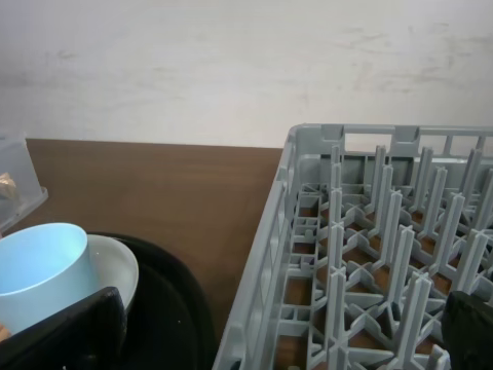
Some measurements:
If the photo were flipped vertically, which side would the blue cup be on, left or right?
left
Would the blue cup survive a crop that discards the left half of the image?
no
